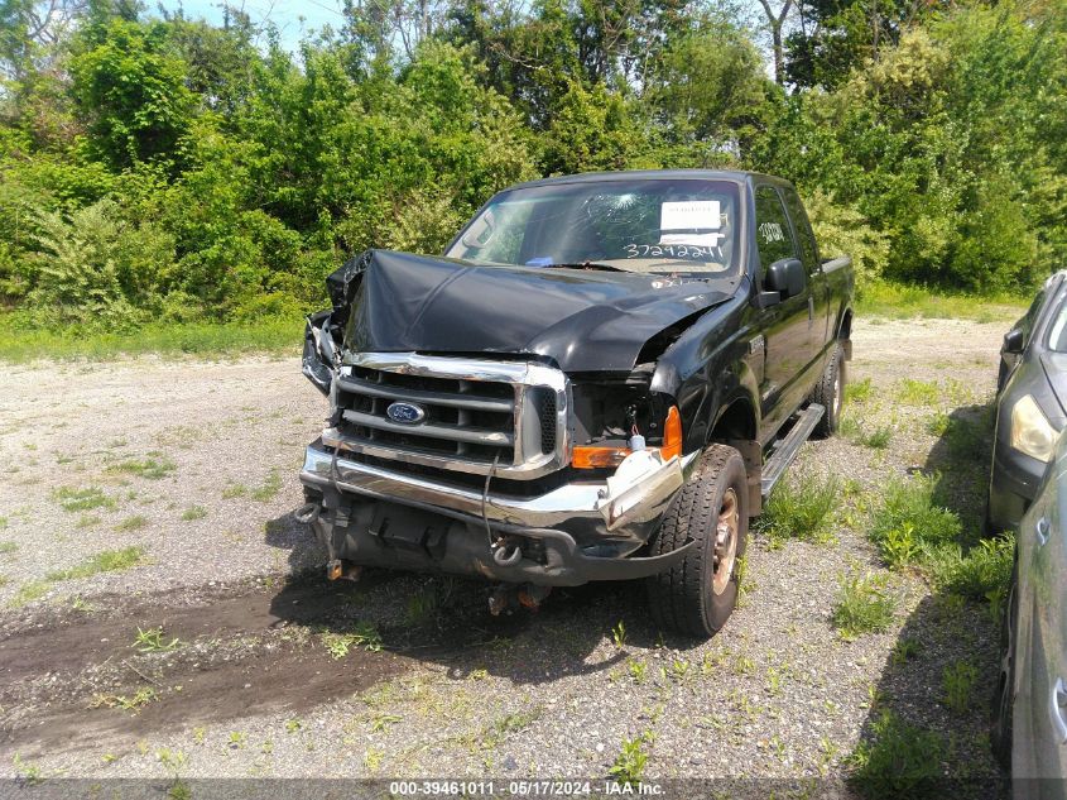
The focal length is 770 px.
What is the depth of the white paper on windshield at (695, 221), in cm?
442.6
